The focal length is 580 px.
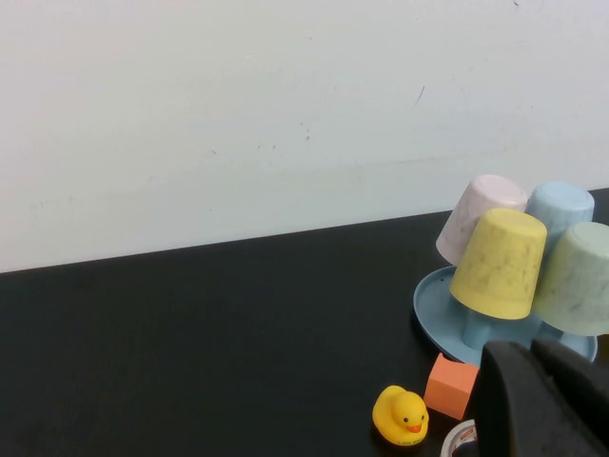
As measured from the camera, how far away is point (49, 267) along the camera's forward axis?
0.624 meters

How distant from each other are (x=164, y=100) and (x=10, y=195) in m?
0.176

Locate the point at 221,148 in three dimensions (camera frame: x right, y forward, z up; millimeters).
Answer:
(-96, 648, 96)

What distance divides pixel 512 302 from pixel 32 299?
458mm

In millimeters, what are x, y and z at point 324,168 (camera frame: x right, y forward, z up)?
(22, 724, 83)

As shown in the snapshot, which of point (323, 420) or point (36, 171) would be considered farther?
point (36, 171)

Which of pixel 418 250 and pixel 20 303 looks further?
pixel 418 250

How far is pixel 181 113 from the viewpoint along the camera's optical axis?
0.606 metres

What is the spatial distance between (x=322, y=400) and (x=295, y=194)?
29.6cm

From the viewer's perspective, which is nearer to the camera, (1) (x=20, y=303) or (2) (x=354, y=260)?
(1) (x=20, y=303)

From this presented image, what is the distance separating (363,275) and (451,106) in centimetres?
26.3

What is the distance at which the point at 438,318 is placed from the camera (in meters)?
0.618

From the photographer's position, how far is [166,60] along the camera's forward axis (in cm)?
57.1

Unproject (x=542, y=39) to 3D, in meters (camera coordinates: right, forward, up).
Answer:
(0.311, 0.769, 0.256)

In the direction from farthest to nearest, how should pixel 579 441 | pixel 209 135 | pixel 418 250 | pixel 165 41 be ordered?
pixel 418 250, pixel 209 135, pixel 165 41, pixel 579 441

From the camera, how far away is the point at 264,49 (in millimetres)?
608

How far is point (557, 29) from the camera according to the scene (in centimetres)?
77.1

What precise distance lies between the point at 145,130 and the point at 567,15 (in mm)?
565

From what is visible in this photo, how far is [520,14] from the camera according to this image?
2.400 feet

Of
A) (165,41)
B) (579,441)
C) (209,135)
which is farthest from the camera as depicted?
(209,135)

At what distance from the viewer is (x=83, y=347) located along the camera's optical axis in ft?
1.729

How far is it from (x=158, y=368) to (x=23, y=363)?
0.372 ft

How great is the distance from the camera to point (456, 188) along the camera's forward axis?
84.9cm
